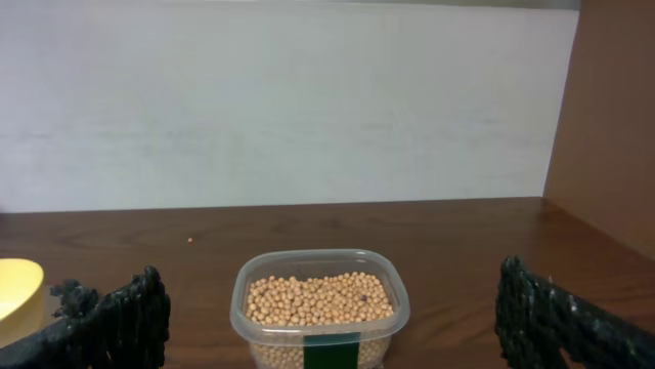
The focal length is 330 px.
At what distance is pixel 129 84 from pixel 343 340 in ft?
1.69

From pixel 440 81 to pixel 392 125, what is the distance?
0.11m

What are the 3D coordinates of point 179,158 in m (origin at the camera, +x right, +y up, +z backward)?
(-0.257, 0.043, -0.589)

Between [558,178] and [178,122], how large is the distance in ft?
2.35

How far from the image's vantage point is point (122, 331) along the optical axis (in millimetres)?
77

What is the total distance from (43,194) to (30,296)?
40.4 cm

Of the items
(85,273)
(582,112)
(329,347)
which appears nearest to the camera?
(329,347)

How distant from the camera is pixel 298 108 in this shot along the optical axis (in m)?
0.58

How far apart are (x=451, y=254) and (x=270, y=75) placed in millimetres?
405

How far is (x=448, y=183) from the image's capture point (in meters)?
0.67

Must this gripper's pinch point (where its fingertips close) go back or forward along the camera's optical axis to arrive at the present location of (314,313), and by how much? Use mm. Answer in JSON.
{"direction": "forward", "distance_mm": 206}

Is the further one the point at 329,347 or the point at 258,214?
the point at 258,214

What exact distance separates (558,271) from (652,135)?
241mm

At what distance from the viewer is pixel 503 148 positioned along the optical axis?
0.65 metres

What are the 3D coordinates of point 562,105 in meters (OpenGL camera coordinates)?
(0.453, 0.148, -0.626)

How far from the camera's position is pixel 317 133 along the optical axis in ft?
1.98

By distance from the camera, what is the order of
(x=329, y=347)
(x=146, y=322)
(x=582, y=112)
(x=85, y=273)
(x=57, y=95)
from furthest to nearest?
(x=582, y=112), (x=57, y=95), (x=85, y=273), (x=329, y=347), (x=146, y=322)

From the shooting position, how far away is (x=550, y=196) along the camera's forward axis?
667mm

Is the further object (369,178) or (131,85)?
(369,178)

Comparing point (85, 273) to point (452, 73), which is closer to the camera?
point (85, 273)

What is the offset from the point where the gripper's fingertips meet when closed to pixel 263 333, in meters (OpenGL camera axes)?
(-0.047, -0.082, -0.163)

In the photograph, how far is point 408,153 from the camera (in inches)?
25.00

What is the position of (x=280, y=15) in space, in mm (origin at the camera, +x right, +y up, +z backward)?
(-69, 266, -528)

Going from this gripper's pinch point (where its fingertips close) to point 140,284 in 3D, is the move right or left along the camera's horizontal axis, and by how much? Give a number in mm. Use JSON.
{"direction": "left", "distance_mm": 48}

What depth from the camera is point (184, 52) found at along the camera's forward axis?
0.53 meters

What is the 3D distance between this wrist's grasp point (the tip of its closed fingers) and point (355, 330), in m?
0.18

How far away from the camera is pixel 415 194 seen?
667mm
